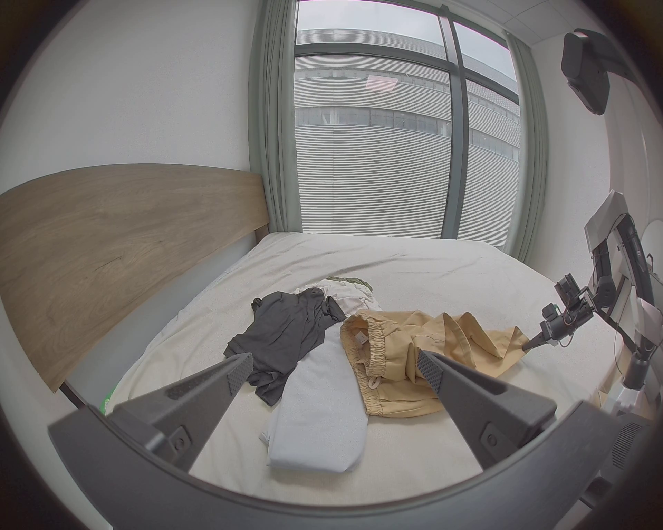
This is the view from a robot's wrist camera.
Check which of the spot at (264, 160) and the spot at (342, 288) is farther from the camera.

the spot at (264, 160)

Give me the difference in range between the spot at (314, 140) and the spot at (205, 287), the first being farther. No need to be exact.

67 cm

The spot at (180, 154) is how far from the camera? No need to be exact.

51 cm

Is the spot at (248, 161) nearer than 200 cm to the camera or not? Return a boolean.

true

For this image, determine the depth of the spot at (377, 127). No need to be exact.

122 cm

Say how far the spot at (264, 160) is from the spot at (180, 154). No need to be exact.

74 cm

